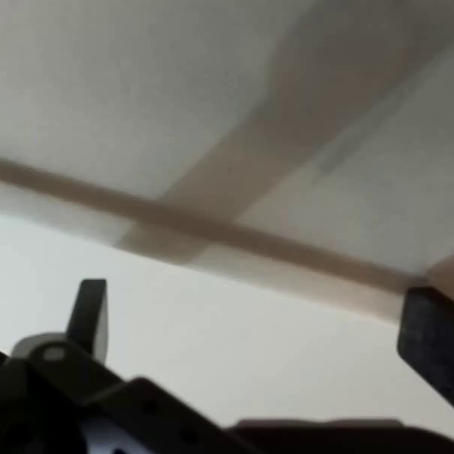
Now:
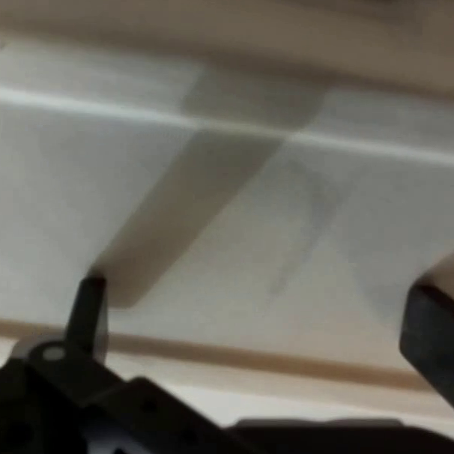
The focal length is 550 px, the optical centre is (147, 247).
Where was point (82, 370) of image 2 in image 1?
on the gripper
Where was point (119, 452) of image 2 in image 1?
on the gripper
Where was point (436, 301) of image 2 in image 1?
on the gripper
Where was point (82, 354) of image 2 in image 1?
on the gripper
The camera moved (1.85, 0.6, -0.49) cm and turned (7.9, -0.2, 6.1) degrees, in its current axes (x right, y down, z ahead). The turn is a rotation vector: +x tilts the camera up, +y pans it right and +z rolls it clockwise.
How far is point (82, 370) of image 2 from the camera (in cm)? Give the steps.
In image 1: it moves with the camera, so can't triangulate
Depth by eye ~ 11.0 cm
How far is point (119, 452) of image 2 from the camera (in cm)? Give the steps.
In image 1: it moves with the camera, so can't triangulate
Depth by eye ~ 9.1 cm
